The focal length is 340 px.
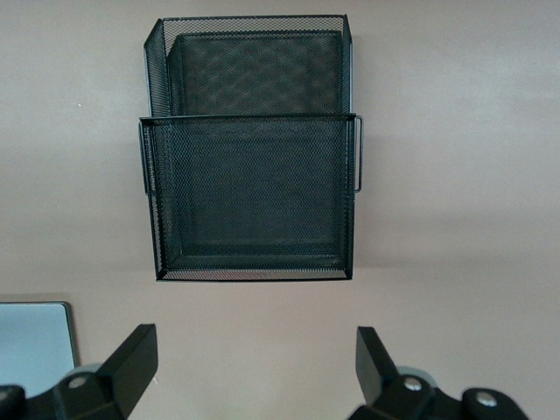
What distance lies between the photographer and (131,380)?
12.4 centimetres

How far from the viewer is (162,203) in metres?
0.435

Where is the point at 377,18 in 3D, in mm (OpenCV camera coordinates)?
(142, -287, 501)

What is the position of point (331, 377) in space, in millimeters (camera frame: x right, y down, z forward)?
(90, 305, 617)

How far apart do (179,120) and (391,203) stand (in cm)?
35.1

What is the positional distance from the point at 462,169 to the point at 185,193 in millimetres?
444

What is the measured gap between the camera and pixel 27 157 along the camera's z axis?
551mm

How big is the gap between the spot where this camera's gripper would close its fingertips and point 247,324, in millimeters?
461

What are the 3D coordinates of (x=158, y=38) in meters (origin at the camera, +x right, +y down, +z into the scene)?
(-0.157, -0.219, 0.427)

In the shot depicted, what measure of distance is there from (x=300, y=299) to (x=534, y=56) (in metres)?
0.527

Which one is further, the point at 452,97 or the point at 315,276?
the point at 452,97

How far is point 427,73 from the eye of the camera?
51.4cm

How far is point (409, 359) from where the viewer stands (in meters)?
0.607

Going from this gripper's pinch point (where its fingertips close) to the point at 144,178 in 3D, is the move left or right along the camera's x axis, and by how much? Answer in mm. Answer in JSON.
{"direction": "left", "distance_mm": 157}

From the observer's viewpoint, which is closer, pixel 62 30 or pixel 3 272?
pixel 62 30

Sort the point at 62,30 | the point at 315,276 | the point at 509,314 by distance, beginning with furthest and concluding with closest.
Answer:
the point at 509,314
the point at 62,30
the point at 315,276

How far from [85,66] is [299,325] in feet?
1.800

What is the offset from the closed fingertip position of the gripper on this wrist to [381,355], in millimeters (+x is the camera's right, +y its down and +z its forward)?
(47, -7, -42)

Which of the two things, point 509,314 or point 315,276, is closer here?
point 315,276

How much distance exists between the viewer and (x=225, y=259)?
49.3 cm

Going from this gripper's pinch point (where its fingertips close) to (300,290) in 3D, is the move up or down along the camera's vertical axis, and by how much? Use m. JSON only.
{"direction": "down", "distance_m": 0.076}

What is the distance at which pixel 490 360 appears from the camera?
60.4 cm

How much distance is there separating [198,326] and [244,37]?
0.488 m

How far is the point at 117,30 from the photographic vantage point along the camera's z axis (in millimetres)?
510

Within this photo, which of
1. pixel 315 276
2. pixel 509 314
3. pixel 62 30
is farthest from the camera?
pixel 509 314

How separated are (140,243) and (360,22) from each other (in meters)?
0.498

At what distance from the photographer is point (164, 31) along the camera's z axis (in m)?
0.445
